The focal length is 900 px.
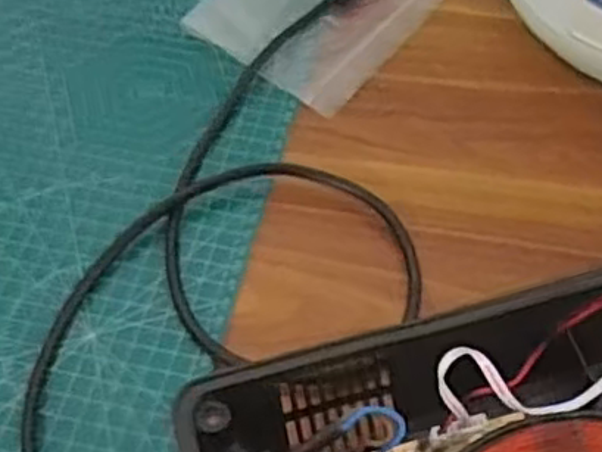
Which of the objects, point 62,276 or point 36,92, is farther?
point 36,92

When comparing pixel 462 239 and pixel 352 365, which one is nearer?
pixel 352 365

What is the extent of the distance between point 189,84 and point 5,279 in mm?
148

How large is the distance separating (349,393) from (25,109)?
0.250 meters

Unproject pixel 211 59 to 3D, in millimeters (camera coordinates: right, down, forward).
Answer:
(-51, -95, 515)

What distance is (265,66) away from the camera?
51.3 cm

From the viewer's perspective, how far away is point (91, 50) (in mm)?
523

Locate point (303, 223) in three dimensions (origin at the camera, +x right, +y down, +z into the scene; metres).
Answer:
(0.002, -0.002, 0.452)

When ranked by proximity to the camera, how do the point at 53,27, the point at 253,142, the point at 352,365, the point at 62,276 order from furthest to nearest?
1. the point at 53,27
2. the point at 253,142
3. the point at 62,276
4. the point at 352,365

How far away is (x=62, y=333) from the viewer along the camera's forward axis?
1.369 ft

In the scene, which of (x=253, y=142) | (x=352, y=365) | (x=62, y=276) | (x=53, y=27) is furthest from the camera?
(x=53, y=27)

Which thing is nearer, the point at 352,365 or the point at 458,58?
the point at 352,365

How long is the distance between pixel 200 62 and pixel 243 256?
133 mm

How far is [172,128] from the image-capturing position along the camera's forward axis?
48.8cm

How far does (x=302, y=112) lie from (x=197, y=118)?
0.188ft

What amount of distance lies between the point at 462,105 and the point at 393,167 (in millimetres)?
58

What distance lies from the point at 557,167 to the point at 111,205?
0.762 feet

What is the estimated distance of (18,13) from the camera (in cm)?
53.9

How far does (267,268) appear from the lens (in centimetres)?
43.7

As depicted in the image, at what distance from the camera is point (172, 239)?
446mm

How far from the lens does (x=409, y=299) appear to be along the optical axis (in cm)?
42.7

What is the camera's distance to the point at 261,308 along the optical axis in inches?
16.72

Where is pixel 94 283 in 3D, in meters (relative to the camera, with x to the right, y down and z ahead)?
(-0.098, 0.027, 0.432)
